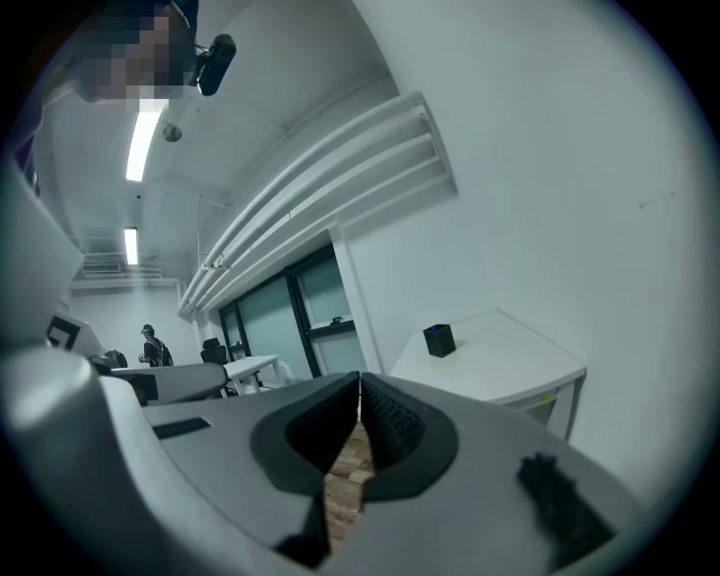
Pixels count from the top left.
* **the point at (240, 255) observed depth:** 177 centimetres
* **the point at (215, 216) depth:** 243 centimetres
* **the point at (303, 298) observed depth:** 204 centimetres
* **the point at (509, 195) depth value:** 42 centimetres
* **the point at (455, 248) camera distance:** 103 centimetres
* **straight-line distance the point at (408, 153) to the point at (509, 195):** 95 centimetres
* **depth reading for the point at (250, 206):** 114 centimetres
